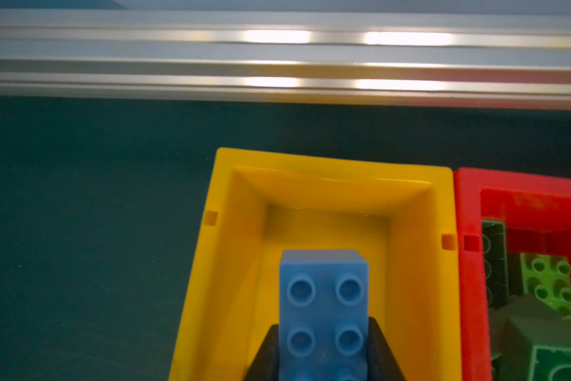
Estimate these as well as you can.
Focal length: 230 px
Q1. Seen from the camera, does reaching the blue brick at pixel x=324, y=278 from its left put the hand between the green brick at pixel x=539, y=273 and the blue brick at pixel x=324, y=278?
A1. no

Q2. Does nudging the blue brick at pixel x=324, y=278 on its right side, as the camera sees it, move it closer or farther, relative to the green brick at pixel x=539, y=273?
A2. farther

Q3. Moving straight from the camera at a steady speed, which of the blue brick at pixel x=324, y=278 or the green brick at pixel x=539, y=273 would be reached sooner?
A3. the blue brick

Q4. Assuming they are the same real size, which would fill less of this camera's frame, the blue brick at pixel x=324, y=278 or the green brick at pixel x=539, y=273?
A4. the green brick

